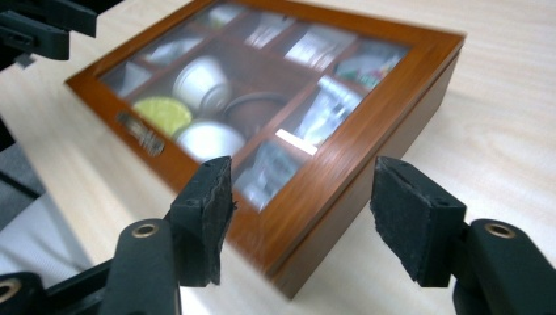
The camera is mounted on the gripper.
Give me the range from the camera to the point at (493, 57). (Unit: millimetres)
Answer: It's 255 mm away.
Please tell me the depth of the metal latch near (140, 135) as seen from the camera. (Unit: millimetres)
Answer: Approximately 183 mm.
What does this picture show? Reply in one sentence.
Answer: Two black gripper fingers are in front of a brown wooden box with a clear lid, which has several compartments holding cups and small packets.
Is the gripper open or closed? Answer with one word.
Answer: Open
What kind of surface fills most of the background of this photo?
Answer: A light wood-grain tabletop
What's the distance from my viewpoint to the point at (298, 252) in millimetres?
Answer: It's 136 mm away.
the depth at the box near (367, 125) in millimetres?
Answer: 157 mm or so.
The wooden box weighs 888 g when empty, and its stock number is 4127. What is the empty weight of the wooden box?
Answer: The wooden box weighs 888 g when empty.
